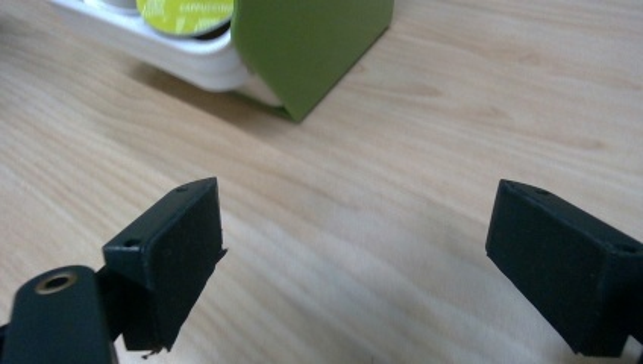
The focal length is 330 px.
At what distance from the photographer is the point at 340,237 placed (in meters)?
0.143

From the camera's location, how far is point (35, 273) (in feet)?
0.464

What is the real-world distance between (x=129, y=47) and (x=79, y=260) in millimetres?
98

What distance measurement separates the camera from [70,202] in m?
0.163

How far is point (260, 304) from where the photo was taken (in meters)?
0.128

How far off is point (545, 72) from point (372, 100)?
109mm

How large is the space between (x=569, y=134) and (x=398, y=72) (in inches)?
3.93

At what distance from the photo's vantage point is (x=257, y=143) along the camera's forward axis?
17.9cm

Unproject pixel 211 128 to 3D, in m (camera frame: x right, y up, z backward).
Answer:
(-0.062, 0.031, -0.188)

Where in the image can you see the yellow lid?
(187,12)

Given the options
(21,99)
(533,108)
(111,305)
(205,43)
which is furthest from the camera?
(21,99)

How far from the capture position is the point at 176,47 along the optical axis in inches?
4.98

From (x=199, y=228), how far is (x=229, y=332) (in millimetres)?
63

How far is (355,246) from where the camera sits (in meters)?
0.140

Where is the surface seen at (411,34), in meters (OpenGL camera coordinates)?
(0.065, 0.105, -0.234)

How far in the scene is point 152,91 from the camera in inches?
8.36

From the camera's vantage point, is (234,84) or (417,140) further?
(417,140)

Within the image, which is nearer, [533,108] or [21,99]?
[533,108]
